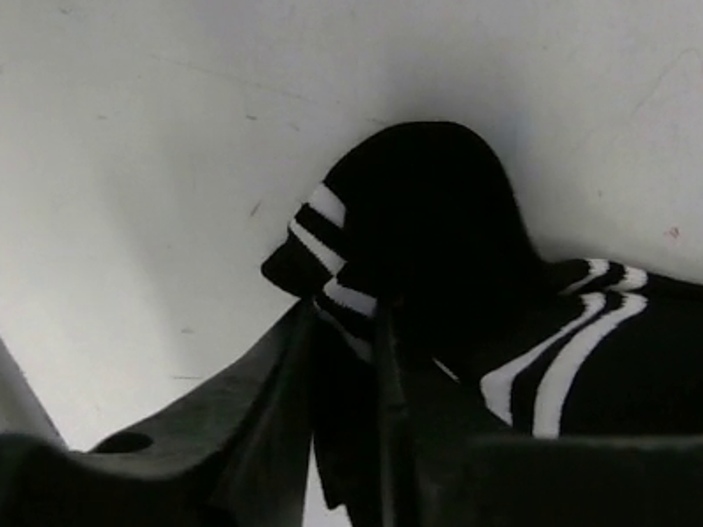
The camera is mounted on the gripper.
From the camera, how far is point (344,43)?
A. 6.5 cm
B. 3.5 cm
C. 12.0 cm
C

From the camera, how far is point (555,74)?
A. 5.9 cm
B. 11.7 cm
B

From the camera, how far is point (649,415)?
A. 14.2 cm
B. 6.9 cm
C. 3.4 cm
A

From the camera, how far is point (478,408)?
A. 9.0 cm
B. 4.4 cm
A

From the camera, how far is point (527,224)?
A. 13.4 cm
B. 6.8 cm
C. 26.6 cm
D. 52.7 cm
A

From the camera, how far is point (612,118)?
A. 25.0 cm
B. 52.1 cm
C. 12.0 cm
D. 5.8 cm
C

